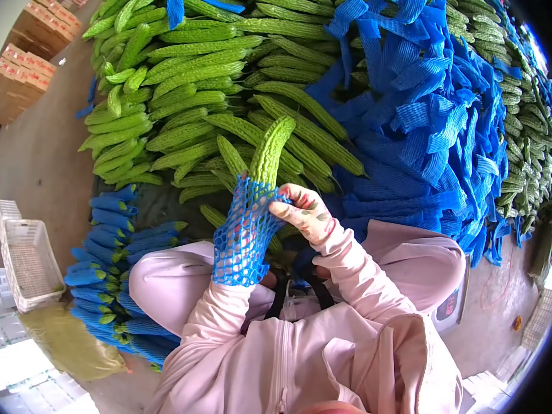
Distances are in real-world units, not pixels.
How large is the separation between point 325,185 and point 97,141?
0.824 metres

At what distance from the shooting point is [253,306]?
0.441m

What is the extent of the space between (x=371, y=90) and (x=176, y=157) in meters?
0.610

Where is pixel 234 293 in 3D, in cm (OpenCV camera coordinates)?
(-6.6, 14.3, 32.6)

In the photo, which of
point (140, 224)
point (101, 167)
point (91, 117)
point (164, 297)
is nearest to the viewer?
point (164, 297)

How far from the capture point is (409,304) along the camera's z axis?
0.282 meters

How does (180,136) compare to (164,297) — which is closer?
(164,297)

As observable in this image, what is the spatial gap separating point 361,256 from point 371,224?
0.733 feet

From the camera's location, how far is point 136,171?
68.5 centimetres

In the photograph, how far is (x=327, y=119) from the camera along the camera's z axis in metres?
0.549

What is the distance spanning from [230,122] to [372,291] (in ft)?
1.696

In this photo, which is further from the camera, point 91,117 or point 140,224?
point 140,224

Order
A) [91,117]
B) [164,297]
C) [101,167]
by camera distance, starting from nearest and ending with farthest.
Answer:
[164,297], [91,117], [101,167]

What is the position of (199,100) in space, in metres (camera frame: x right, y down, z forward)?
(-0.213, -0.309, 0.528)

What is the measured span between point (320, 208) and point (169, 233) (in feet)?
1.899

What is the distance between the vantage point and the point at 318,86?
55.6 centimetres

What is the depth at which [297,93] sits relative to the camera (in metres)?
0.542

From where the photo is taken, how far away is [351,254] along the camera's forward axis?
32.1 centimetres

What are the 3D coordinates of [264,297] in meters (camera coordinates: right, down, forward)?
(-0.023, 0.207, 0.456)

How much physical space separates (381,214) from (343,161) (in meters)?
0.172

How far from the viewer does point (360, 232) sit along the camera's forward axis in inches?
22.01

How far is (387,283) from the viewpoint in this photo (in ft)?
1.017

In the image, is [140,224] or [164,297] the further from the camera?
[140,224]
